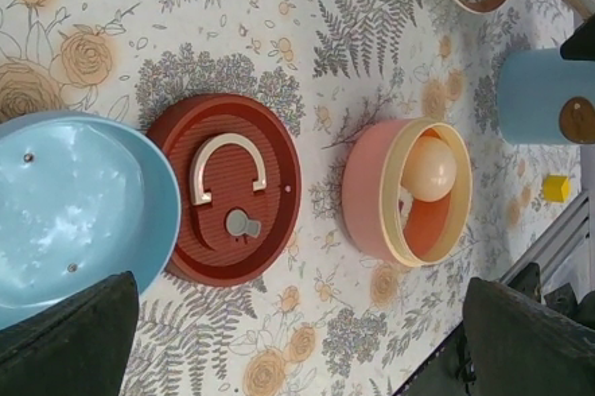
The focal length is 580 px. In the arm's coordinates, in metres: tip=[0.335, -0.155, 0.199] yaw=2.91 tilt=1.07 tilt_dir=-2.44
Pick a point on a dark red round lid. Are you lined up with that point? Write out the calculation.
Dark red round lid: pixel (221, 136)
Spot straight below the gripper: (27, 237)
Error right in the picture ≈ 0.107 m
Error up in the picture ≈ 0.051 m
Picture right, in the arm's axes = (cos(yaw), sin(yaw)) = (cos(2.91), sin(2.91)) = (-0.973, 0.230)
Picture up, in the arm's axes = (-sin(yaw), cos(yaw)) = (-0.230, -0.973)
Move = error right * picture right + error up * picture up = 0.107 * (-0.973, 0.230) + 0.051 * (-0.230, -0.973) = (-0.116, -0.025) m
Target = tip + move = (0.335, -0.155) + (-0.116, -0.025) = (0.219, -0.180) m
Length of the move = sqrt((-0.116)^2 + (-0.025)^2) = 0.119 m
Lined up (within 0.02 m)? 0.119 >= 0.02, so no
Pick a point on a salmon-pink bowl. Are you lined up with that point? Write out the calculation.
Salmon-pink bowl: pixel (435, 235)
Spot straight below the gripper: (27, 237)
Error right in the picture ≈ 0.321 m
Error up in the picture ≈ -0.023 m
Picture right, in the arm's axes = (cos(yaw), sin(yaw)) = (cos(2.91), sin(2.91)) = (-0.973, 0.230)
Picture up, in the arm's axes = (-sin(yaw), cos(yaw)) = (-0.230, -0.973)
Move = error right * picture right + error up * picture up = 0.321 * (-0.973, 0.230) + (-0.023) * (-0.230, -0.973) = (-0.307, 0.096) m
Target = tip + move = (0.335, -0.155) + (-0.307, 0.096) = (0.028, -0.059) m
Length of the move = sqrt((-0.307)^2 + 0.096^2) = 0.322 m
Lined up (within 0.02 m)? 0.322 >= 0.02, so no
